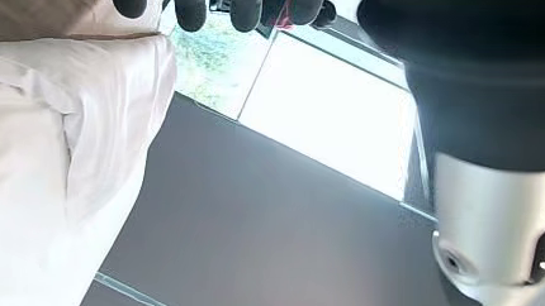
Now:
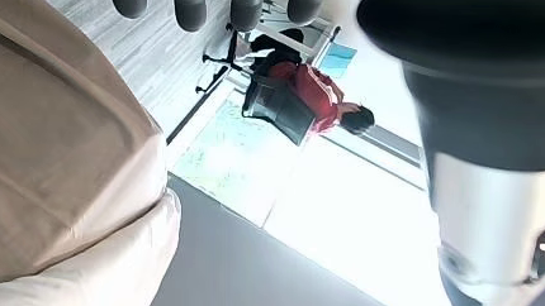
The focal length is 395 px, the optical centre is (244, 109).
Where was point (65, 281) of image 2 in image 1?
[98, 48]
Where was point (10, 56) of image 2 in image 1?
out of view
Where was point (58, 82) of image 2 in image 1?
out of view
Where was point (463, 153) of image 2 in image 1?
on the gripper
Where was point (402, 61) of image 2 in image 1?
on the gripper
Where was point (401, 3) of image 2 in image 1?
on the gripper
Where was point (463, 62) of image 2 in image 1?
on the gripper
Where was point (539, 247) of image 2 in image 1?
on the gripper
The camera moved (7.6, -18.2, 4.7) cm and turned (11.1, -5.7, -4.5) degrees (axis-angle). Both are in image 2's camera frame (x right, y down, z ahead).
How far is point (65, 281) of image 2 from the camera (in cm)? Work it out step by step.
In image 1: (98, 48)
Lens distortion: small
Corrected for the turn = (98, 48) rotated by (-11.1, 5.7, 4.5) degrees = (145, 116)
Disparity in y = 116 - 281 = -165 px
Pixels from centre = 116 - 109 = 7 px
Depth = (focal length * move down - pixels from centre * move ahead) / disparity = (395 * (-18.2) - 7 * 4.7) / (-165) = (-7189 - 32.9) / (-165) = -7221.9 / (-165) = 43.8 cm
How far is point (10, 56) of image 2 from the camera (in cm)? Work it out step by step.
In image 1: out of view, so can't triangulate
Depth ~ 56.9 cm
